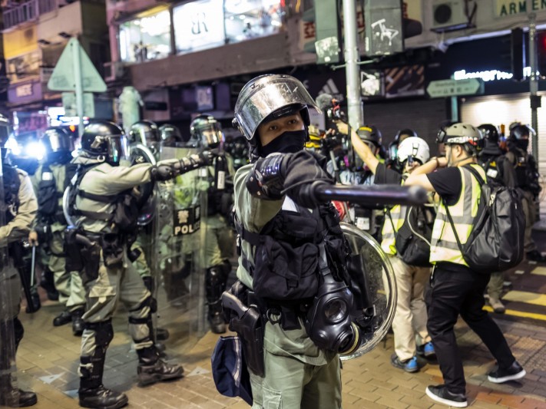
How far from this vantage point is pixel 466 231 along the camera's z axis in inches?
164

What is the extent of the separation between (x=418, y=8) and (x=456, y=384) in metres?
11.1

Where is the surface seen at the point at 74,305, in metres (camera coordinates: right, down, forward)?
(-2.22, 1.13, 6.17)

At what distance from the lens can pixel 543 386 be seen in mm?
4562

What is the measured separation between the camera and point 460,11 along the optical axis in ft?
41.8

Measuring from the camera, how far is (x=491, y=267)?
13.4 feet

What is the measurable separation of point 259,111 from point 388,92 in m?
13.7

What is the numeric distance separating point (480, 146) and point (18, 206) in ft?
13.0

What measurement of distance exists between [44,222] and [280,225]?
596 cm

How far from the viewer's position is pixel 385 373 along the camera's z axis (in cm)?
495

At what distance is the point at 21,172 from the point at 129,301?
1527mm

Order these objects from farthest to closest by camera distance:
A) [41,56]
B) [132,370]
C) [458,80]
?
[41,56] > [458,80] > [132,370]

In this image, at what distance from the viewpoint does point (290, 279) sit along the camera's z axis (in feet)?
7.75

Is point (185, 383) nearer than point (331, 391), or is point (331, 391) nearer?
point (331, 391)

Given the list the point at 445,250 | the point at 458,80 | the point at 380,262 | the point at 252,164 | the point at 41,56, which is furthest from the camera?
the point at 41,56

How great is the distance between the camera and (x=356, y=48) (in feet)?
18.7

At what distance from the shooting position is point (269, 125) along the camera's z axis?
2.46 m

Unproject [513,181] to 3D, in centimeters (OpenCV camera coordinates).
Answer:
(322, -31, 749)

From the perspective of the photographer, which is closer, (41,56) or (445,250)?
(445,250)

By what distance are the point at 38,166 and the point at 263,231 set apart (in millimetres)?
6681

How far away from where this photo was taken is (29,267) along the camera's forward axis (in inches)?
297

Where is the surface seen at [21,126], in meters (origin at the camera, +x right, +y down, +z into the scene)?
(-13.61, -4.19, 29.74)

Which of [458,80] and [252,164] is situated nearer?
[252,164]
